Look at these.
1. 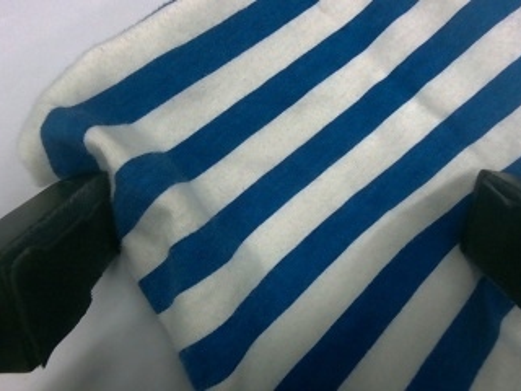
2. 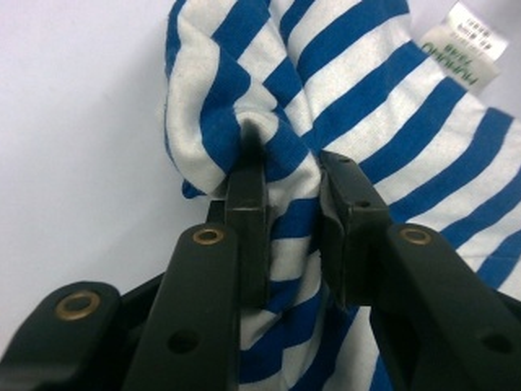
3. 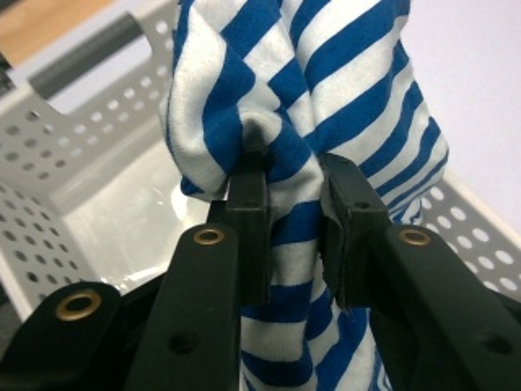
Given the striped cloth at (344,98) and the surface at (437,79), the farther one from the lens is the surface at (437,79).
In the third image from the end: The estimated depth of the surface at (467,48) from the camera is 0.093 metres.
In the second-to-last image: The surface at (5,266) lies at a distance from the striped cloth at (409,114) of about 0.138 metres.
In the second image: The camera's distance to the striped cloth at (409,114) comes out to 0.112 metres.
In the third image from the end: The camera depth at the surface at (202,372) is 0.076 metres.
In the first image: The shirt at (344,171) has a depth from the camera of 0.087 metres.
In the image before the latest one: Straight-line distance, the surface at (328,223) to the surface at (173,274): 0.041 metres.
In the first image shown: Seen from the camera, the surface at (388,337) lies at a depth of 0.085 metres.
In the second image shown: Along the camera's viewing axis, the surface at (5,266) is 0.114 metres out.
